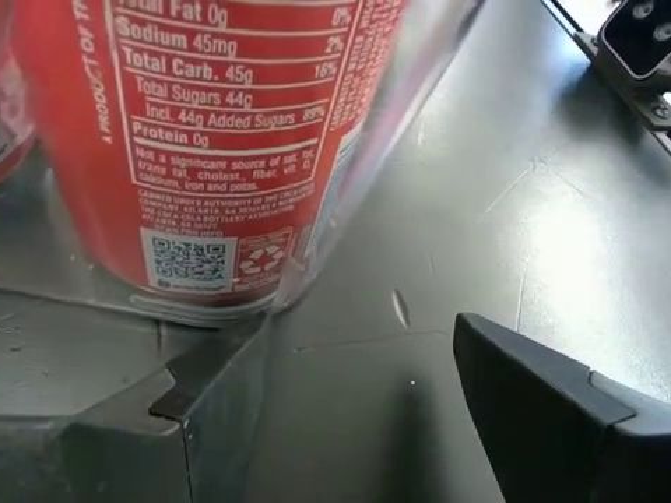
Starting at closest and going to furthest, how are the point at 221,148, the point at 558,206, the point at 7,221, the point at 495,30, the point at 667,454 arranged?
the point at 667,454 → the point at 221,148 → the point at 7,221 → the point at 558,206 → the point at 495,30

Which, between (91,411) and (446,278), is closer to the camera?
(91,411)

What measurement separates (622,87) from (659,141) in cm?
3.3

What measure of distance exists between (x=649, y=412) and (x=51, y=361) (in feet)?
0.387

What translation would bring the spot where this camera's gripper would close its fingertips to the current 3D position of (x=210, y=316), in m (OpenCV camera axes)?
(-0.038, -0.004, 0.002)

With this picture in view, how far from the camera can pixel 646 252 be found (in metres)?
0.181

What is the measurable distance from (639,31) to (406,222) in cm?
16.8

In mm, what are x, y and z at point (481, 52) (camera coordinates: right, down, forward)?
(77, -105, 242)

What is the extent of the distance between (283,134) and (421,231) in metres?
0.094

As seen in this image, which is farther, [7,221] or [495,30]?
[495,30]

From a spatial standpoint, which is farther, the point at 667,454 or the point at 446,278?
the point at 446,278

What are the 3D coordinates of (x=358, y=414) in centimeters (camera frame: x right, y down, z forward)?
(0.6, 4.1, 11.4)

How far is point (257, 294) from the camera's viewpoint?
4.31 inches

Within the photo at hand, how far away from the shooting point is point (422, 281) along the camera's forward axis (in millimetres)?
145

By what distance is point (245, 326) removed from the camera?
0.299 ft

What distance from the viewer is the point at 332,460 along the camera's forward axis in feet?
0.346

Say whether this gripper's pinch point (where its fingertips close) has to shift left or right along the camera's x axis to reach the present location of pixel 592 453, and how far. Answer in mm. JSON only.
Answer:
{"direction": "right", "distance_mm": 28}

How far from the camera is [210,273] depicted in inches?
3.79

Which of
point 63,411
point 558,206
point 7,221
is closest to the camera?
point 63,411

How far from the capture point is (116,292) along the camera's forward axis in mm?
116

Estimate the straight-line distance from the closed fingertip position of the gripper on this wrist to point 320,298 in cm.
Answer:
2.4

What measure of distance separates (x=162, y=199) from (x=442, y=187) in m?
0.119

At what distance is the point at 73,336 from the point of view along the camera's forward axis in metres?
0.109

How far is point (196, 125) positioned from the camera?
0.067 metres

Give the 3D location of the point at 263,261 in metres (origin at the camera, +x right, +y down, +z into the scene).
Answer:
(-0.016, 0.002, 0.099)

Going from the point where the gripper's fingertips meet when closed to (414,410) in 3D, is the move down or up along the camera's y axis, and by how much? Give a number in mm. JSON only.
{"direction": "down", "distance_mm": 21}

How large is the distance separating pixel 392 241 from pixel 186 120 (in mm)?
96
